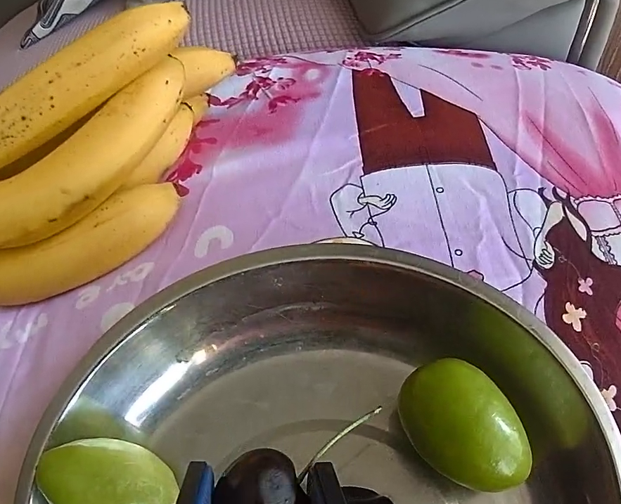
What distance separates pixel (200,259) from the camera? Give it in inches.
Approx. 8.4 in.
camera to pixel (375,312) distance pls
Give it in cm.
Approx. 17.5 cm.
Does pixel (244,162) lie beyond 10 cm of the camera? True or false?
True.
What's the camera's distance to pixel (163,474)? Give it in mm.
Approx. 133 mm.
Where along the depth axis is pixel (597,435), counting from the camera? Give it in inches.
Approx. 4.8 in.
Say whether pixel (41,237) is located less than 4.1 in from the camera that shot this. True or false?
False.
